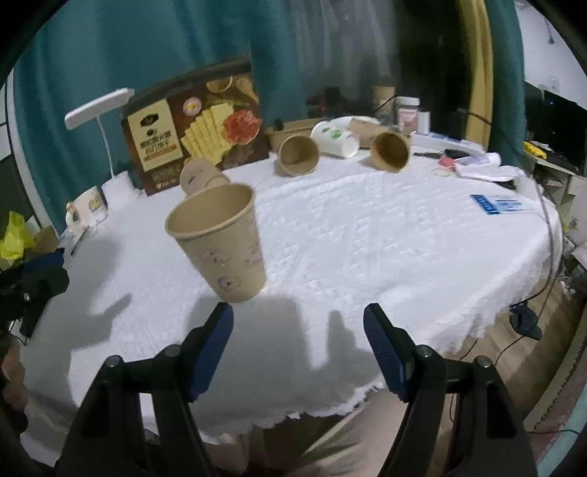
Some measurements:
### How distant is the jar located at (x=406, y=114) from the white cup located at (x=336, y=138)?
about 27.3cm

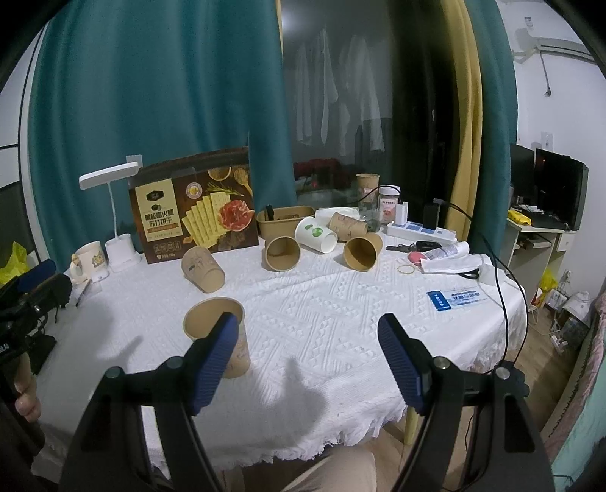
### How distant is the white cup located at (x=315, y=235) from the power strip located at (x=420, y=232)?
about 27.7cm

